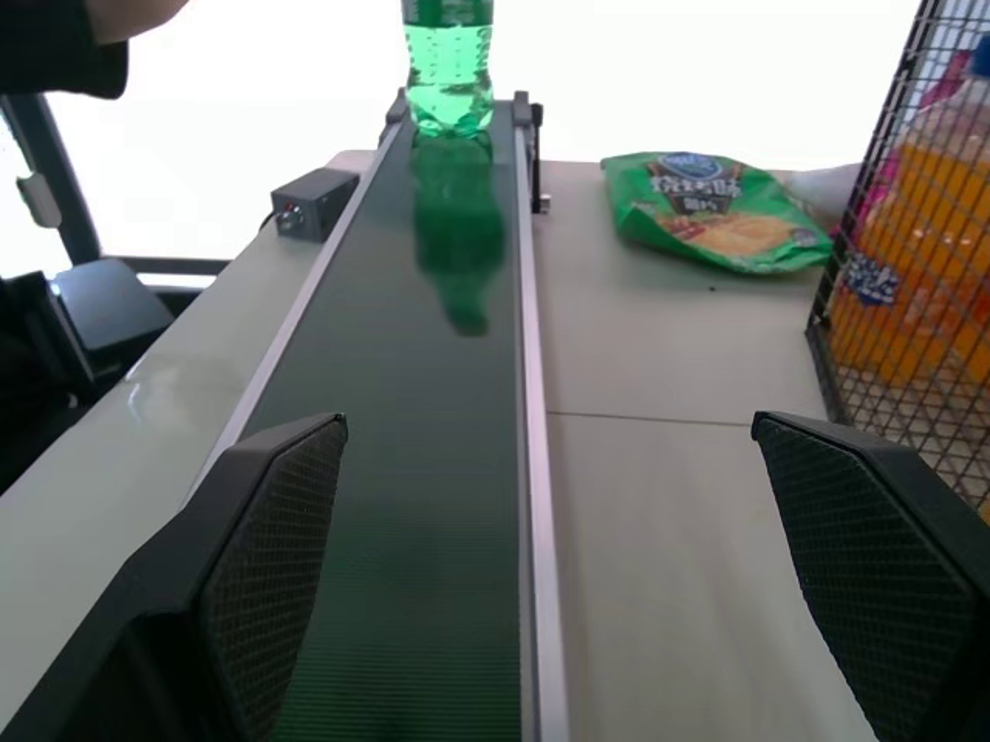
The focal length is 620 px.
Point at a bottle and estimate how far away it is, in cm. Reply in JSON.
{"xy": [449, 31], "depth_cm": 39.2}
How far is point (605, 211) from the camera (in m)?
0.490
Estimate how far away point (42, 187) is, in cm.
91.6
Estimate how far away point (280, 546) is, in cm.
7.4
